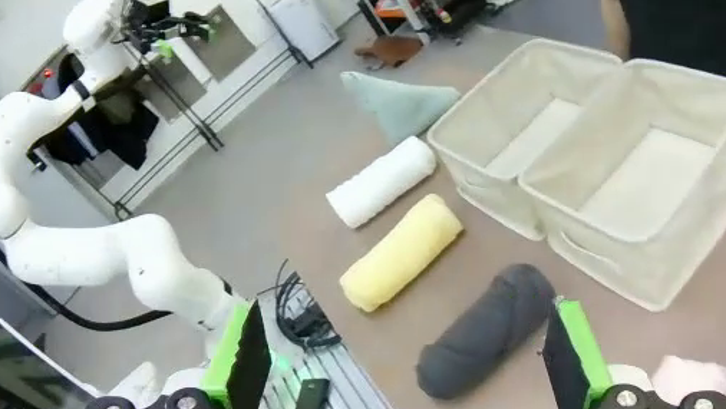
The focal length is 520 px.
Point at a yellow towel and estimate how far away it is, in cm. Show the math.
Location: (431, 226)
Edges: (351, 303), (448, 208)
Apparent size = √((448 - 351)² + (303 - 208)²) = 136 px
Physical size ≈ 21.3 cm
Depth = focal length × physical size / apparent size = 520 × 21.3 / 136 = 81.4 cm
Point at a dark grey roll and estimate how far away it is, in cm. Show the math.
Location: (517, 303)
Edges: (425, 392), (543, 276)
Apparent size = √((543 - 425)² + (392 - 276)²) = 165 px
Physical size ≈ 21.0 cm
Depth = focal length × physical size / apparent size = 520 × 21.0 / 165 = 66.2 cm
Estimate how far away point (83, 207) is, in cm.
377.0
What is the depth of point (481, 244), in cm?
81.7
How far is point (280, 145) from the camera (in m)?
3.458
